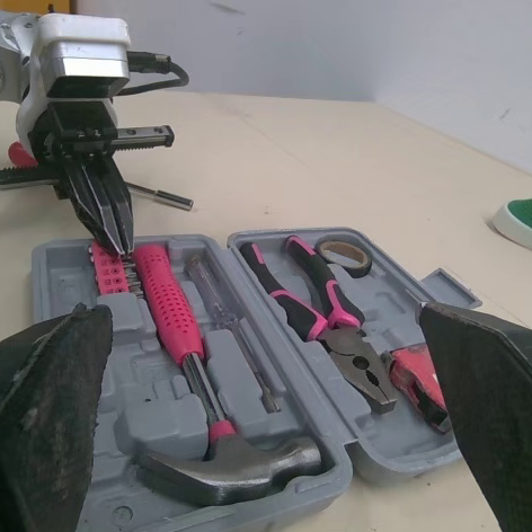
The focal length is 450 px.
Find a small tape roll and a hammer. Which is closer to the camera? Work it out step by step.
Small tape roll: at (353, 258), depth ≈ 34.6 cm
Hammer: at (240, 472), depth ≈ 17.3 cm
Comparison: 17.3 < 34.6
Answer: hammer
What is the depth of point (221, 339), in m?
0.238
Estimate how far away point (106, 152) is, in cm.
28.5
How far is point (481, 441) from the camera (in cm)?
7.6
